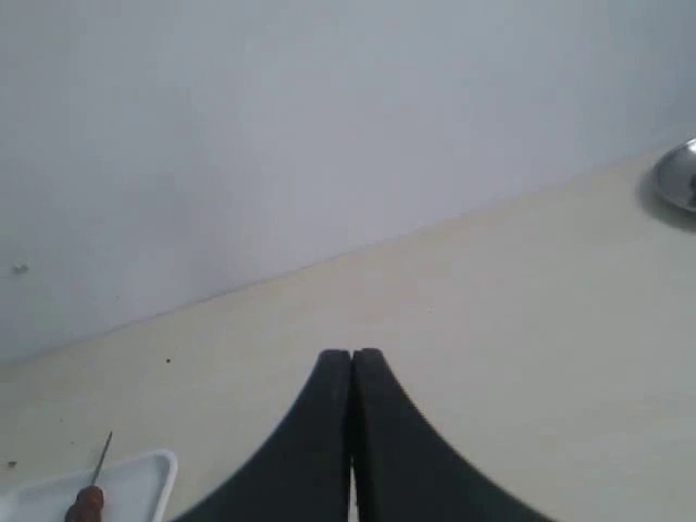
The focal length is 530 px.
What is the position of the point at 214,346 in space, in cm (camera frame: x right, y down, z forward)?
(-14.3, 11.5, 58.6)

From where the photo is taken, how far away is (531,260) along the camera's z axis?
52.9 cm

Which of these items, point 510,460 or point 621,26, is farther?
point 621,26

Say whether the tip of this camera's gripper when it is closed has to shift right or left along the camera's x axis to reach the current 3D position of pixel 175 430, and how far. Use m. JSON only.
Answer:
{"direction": "left", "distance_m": 0.157}

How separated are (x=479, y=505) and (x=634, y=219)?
1.773 ft

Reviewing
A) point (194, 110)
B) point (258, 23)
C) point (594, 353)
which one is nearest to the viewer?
point (594, 353)

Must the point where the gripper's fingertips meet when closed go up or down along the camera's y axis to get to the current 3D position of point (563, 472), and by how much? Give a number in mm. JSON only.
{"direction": "down", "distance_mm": 110}

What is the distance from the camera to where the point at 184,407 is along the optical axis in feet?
1.686

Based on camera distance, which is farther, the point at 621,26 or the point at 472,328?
the point at 621,26

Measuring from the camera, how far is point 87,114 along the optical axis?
0.560m

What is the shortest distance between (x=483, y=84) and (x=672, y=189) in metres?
0.213

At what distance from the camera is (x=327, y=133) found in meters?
0.589

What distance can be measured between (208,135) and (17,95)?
0.187 meters

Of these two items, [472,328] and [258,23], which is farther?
[258,23]

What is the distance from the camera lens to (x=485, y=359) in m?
0.438

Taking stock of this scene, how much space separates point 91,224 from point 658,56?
652mm

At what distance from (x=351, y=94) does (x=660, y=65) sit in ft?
1.091

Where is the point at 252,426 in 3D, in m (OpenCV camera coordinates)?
(-0.080, 0.159, 0.462)

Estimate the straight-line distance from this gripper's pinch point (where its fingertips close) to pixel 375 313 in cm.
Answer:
42.1

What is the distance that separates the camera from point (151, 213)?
0.623 m

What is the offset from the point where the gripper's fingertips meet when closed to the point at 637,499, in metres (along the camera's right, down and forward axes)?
(0.165, 0.114, 0.188)

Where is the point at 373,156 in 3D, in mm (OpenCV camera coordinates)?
(31, -96, 607)

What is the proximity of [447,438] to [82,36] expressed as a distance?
0.488 meters

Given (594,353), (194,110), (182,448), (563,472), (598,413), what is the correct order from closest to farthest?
1. (563,472)
2. (598,413)
3. (594,353)
4. (182,448)
5. (194,110)

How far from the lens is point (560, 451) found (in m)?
0.348

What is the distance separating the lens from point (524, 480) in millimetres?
340

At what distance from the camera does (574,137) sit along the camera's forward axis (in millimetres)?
615
